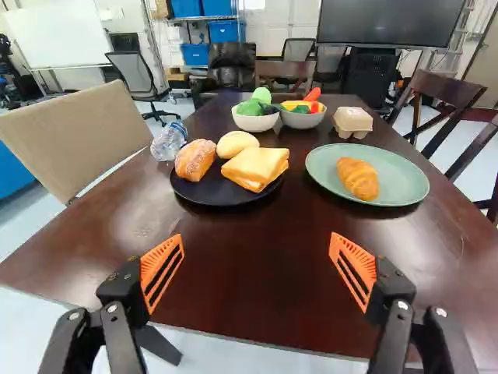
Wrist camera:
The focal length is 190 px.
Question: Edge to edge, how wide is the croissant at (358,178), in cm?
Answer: I'd put it at 6.6 centimetres.

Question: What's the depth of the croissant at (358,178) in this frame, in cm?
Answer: Maybe 36.2 centimetres.

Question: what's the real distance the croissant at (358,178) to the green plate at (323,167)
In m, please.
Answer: About 0.092 metres apart.

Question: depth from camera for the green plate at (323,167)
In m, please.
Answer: Looks like 0.437 metres.

